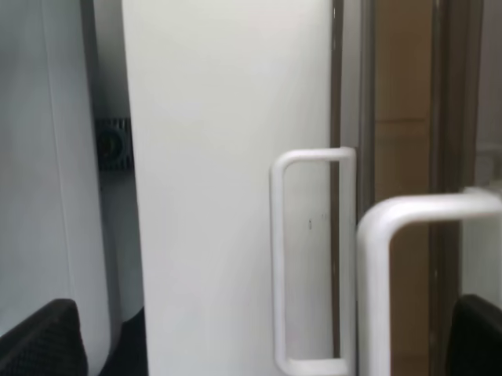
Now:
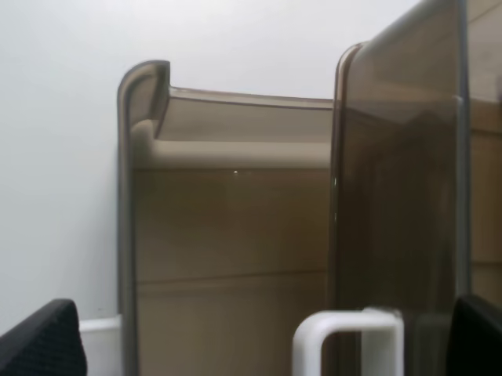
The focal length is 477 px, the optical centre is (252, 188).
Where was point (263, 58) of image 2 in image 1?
out of view
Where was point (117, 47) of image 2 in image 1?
out of view
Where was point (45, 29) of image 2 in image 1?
out of view
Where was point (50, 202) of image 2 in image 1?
[260, 33]
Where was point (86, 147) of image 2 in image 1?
out of view
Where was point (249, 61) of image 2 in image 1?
out of view
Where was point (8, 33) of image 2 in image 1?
out of view
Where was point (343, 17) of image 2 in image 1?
out of view
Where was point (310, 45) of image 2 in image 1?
out of view
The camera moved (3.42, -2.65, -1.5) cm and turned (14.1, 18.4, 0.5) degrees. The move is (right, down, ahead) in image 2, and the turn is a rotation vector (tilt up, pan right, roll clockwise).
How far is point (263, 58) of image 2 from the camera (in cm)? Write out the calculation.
In image 1: out of view, so can't triangulate
Depth ≈ 31.5 cm
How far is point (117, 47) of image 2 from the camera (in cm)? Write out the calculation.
In image 1: out of view, so can't triangulate
Depth ≈ 29.0 cm
